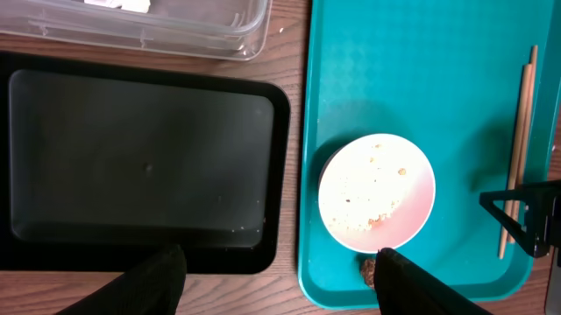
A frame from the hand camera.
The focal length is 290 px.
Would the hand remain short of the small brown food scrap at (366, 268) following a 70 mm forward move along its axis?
yes
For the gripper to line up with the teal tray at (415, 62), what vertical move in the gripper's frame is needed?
30 mm up
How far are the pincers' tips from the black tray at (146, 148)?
roughly 235 mm
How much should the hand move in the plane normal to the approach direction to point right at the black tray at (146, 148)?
134 mm left; 43 mm down
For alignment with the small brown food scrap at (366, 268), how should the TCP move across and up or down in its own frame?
97 mm right; 181 mm down
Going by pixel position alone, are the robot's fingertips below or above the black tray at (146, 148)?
below
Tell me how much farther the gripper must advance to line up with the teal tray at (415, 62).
roughly 258 mm
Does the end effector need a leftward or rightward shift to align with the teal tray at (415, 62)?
right
